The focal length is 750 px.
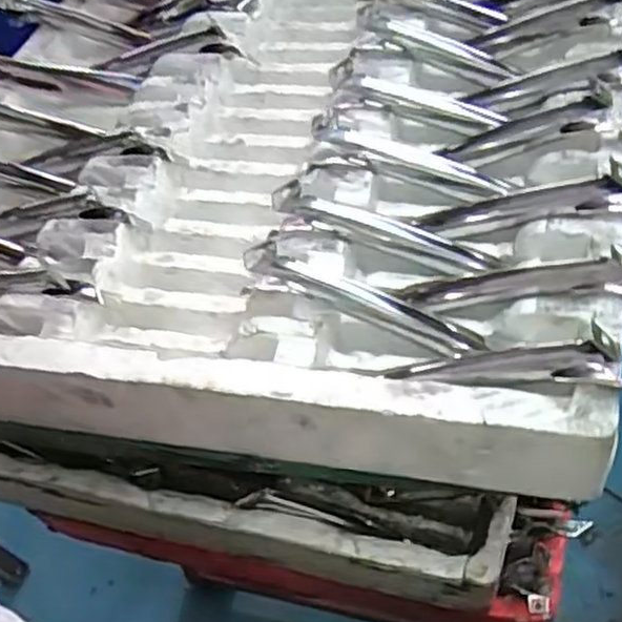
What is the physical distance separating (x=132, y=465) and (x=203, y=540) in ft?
0.298

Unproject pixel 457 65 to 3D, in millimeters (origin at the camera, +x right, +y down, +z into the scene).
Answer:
(123, -201, 619)

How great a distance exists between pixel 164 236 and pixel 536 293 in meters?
0.283

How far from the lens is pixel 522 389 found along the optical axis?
0.402m

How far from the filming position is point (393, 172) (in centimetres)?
54.7

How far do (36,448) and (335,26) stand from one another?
47.3 centimetres

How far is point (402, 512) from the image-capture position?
0.635 m

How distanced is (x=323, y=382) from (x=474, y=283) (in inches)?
4.49

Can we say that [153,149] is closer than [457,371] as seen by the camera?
No

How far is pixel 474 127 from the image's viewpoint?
570 mm

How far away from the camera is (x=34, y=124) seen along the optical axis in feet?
2.143

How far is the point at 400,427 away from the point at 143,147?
12.33 inches

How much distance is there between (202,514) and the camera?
2.069 feet

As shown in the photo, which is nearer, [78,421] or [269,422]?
[269,422]

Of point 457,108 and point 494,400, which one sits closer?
point 494,400

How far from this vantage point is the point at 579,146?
515 millimetres

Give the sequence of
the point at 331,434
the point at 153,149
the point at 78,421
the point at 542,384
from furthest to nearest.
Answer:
1. the point at 153,149
2. the point at 78,421
3. the point at 331,434
4. the point at 542,384

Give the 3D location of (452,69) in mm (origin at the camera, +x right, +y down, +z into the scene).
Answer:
(119, -199, 624)

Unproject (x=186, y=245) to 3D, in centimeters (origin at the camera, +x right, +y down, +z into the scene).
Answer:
(-8.9, -4.7, 57.3)

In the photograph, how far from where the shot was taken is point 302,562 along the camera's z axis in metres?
0.641

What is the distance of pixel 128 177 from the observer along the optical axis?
597 mm

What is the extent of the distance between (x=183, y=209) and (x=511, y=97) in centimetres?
26.8

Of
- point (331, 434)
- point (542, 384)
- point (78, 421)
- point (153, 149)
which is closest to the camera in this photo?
point (542, 384)
